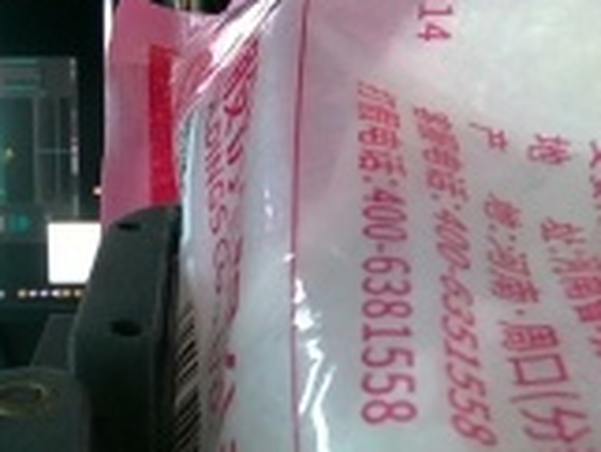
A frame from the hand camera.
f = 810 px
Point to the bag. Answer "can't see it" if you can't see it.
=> 595,319
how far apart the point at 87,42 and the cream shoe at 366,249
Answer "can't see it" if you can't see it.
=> can't see it
